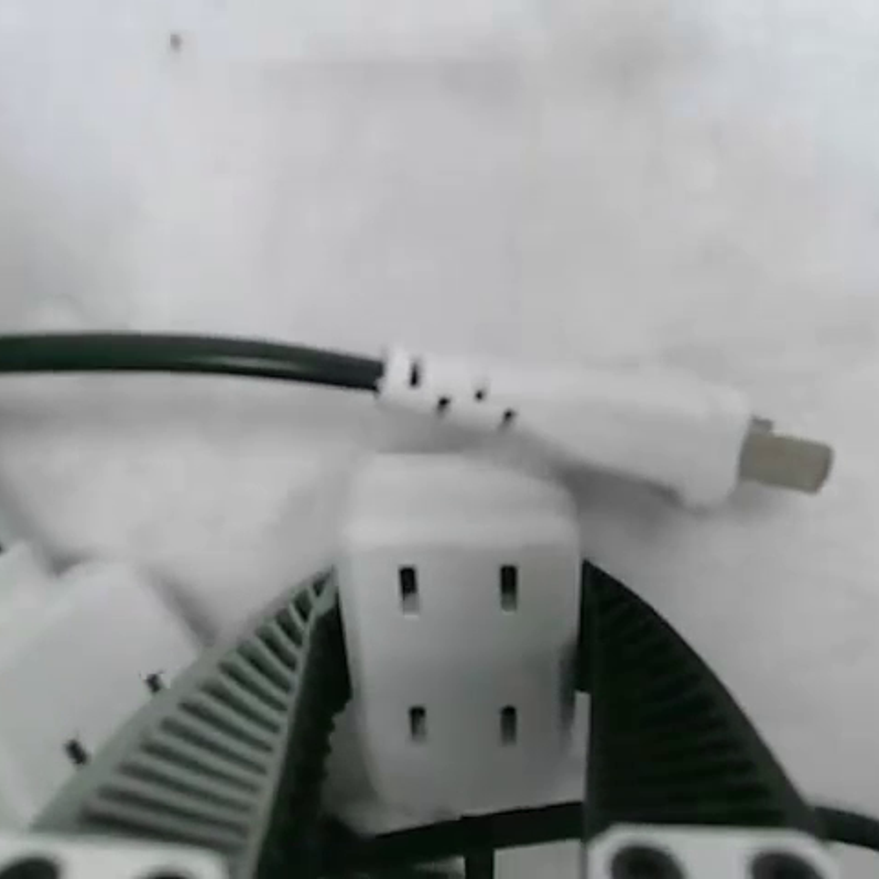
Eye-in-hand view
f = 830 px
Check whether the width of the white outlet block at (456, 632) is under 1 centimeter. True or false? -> false
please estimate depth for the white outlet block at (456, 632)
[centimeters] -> 9.9 centimeters
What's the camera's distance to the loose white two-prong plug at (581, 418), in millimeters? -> 98 millimeters
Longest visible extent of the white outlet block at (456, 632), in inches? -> 1.9 inches
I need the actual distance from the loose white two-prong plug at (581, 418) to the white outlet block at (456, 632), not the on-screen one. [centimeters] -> 3.0 centimeters
